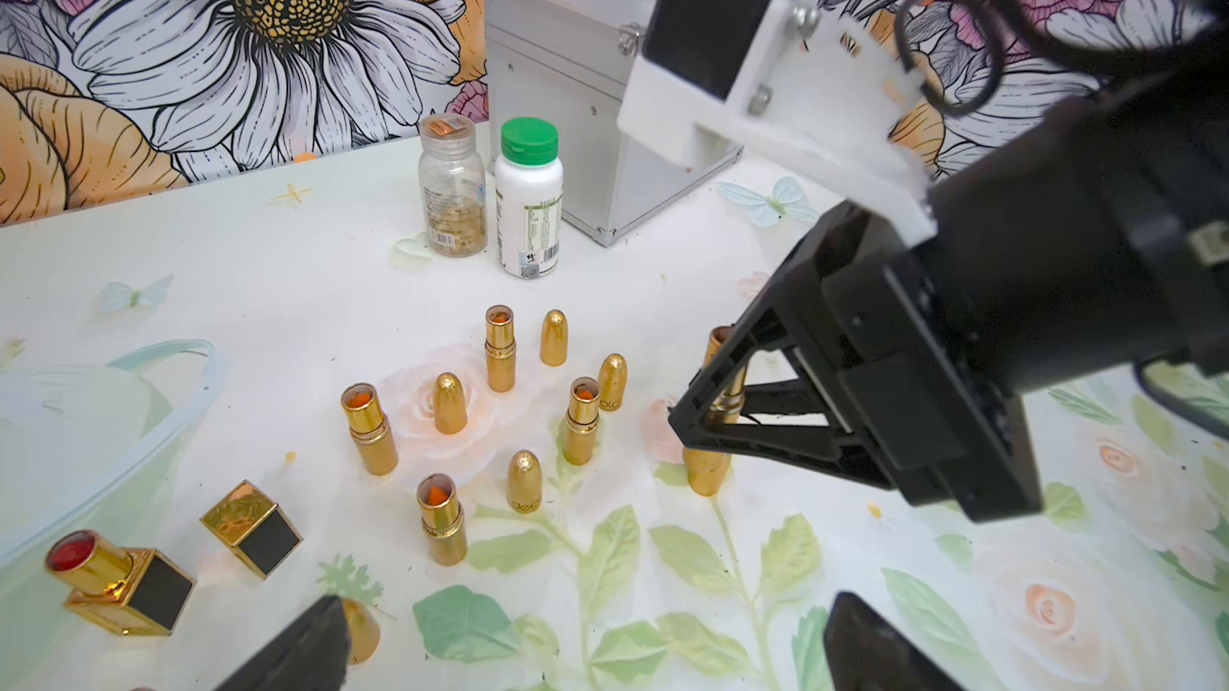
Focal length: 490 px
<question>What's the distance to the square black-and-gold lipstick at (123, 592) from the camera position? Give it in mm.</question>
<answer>The depth of the square black-and-gold lipstick at (123, 592) is 197mm.</answer>
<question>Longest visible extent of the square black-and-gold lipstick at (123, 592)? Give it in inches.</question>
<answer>A ruler laid along the square black-and-gold lipstick at (123, 592) would read about 2.4in.</answer>
